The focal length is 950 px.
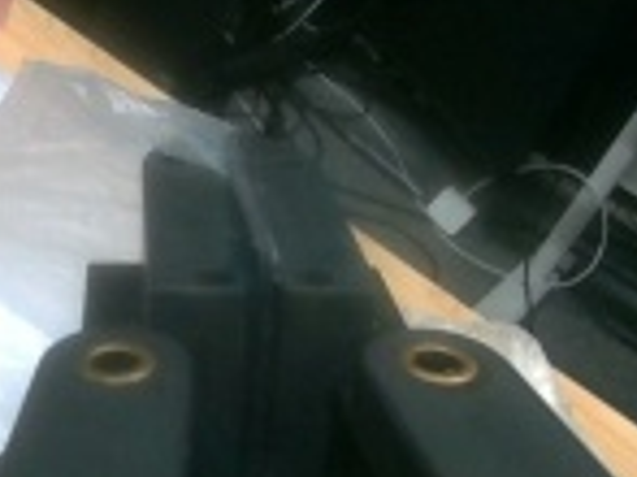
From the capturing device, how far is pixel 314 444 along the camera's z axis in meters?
0.083

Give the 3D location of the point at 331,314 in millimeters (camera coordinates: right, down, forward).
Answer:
(1, 6, 81)

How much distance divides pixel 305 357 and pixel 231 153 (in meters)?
0.038

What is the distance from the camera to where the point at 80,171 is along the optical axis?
436mm

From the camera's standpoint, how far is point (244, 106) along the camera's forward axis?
1898 mm

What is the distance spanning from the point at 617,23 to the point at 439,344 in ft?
5.493

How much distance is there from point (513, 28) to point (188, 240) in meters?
1.822

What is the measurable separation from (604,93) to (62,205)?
1.405 metres

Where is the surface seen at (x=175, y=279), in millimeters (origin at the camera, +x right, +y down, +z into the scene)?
(-13, 4, 82)

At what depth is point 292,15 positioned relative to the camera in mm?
1911

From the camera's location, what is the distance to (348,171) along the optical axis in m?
1.856

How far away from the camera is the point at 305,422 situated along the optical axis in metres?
0.083

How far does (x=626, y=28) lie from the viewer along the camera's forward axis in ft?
5.335

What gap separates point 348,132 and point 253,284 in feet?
6.230

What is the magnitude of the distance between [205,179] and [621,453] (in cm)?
40.6

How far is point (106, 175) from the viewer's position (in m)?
0.440

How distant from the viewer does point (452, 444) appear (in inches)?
2.61

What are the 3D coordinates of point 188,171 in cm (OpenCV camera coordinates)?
(-1.5, -0.8, 11.0)
